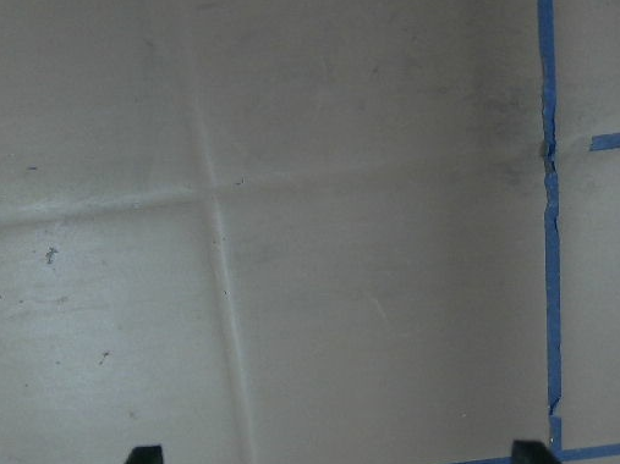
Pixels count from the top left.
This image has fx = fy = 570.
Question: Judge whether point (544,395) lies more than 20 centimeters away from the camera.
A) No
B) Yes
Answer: B

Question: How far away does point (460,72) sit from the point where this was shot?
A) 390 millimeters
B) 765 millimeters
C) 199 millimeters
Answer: A

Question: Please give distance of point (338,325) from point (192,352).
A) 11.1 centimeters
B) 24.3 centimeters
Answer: A

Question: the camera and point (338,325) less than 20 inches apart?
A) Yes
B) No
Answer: A

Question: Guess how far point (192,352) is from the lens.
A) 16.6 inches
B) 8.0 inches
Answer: A

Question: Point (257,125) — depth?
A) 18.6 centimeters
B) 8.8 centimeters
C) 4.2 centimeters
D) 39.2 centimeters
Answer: D

